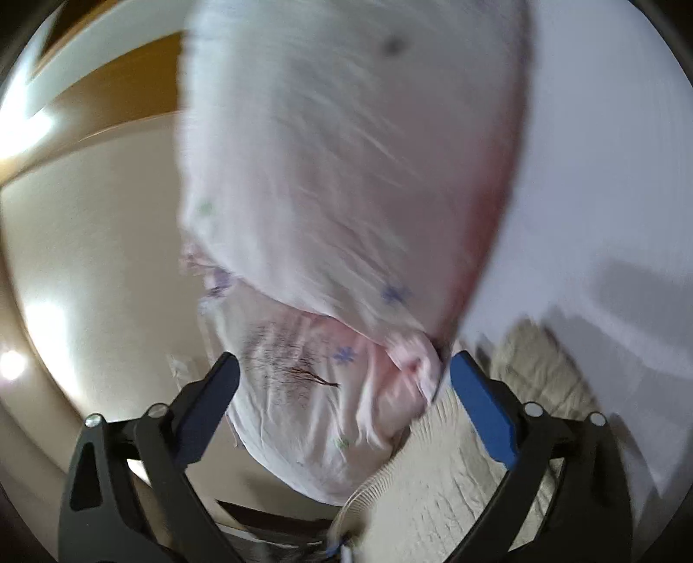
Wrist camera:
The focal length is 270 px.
Question: How far is the spot at pixel x=339, y=369 from me, looking through this camera, in centimeters?
Answer: 36.9 cm.

Question: Does the camera see the pillow at x=346, y=173 at a greater distance than the spot at pixel x=137, y=315? Return a boolean.
Answer: False

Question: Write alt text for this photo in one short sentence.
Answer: A gripper with two dark fingers reaches toward a cream ribbed cloth beside pale pillow-like items printed with a tree and snowflakes.

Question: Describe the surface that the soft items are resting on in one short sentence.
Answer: They are resting on a plain white, sheet-like surface.

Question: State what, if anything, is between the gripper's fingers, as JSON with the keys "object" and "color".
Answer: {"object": "ribbed cloth", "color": "cream"}

Question: Depth to the spot at pixel x=326, y=500, please. (Unit: centimeters)
Answer: 42.2 cm.

